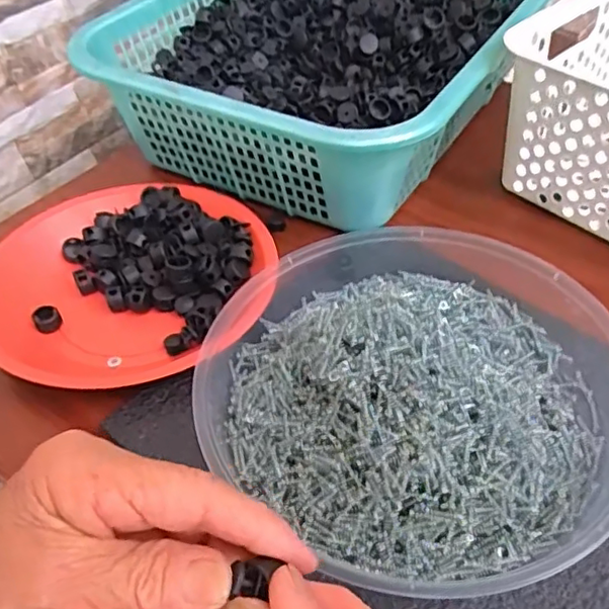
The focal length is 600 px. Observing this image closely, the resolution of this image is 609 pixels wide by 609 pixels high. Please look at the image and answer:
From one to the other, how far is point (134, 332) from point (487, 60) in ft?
1.011

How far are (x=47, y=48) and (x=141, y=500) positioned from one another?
52.9 centimetres

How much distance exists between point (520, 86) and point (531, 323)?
17.5 cm

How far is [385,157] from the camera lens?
1.297 ft

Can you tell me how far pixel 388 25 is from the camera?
1.749ft

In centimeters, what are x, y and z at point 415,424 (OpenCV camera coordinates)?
(5.5, 6.0, 28.9)

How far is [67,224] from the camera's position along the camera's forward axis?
1.503 ft

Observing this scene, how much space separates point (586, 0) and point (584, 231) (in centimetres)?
18.0

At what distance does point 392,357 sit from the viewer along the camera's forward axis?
1.011ft

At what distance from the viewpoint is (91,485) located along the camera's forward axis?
0.178m

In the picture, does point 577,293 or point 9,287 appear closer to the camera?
point 577,293

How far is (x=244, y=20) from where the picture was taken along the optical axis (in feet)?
1.856

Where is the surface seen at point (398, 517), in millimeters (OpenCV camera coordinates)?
(46, 104, 279)

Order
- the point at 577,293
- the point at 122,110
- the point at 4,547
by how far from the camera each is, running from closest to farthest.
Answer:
1. the point at 4,547
2. the point at 577,293
3. the point at 122,110

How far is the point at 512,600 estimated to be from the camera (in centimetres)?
26.2

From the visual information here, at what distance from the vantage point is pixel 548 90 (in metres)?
0.413

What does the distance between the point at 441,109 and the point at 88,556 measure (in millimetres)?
327

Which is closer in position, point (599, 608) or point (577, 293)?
point (599, 608)

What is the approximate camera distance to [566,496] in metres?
0.289

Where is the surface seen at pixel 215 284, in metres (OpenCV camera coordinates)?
(-0.059, -0.011, 0.408)

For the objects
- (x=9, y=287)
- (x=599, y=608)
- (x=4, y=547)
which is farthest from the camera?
(x=9, y=287)

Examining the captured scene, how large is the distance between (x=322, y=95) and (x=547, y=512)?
358 mm

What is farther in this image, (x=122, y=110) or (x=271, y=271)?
(x=122, y=110)
